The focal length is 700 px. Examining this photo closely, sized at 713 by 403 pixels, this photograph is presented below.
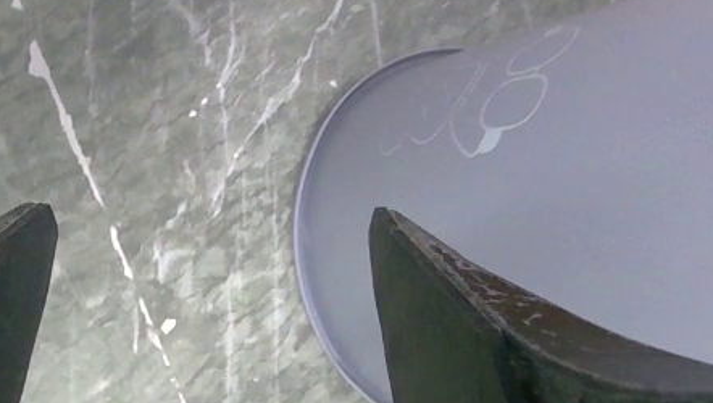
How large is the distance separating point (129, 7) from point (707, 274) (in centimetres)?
31.5

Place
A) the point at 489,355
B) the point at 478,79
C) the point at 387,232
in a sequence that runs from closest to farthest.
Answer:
1. the point at 489,355
2. the point at 387,232
3. the point at 478,79

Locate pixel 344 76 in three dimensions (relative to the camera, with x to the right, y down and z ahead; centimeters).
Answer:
(-0.9, -8.0, 44.3)

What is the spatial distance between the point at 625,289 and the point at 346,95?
0.782 feet

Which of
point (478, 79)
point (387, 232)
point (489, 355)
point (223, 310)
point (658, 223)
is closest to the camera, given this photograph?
point (489, 355)

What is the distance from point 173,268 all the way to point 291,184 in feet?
0.285

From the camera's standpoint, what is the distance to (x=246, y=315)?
405 millimetres

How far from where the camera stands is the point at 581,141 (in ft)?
0.803

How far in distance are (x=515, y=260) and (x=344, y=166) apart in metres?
0.162

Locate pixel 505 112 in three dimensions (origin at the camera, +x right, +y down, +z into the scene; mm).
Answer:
(57, -36, 283)

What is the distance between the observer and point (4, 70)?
13.85 inches

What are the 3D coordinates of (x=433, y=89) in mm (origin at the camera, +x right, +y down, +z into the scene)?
(36, -55, 348)

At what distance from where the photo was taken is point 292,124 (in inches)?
16.73

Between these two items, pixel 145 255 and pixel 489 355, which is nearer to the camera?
pixel 489 355

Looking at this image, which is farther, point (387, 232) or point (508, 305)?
point (387, 232)

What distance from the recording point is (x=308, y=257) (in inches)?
16.72

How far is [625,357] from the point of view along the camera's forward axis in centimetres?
8.1

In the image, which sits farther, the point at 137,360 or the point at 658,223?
the point at 137,360

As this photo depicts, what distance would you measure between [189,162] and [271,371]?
0.130m

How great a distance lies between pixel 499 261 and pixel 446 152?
2.25 inches

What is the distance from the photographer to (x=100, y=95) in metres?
0.374

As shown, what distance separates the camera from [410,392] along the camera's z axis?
123 millimetres

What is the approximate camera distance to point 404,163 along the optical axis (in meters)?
0.335
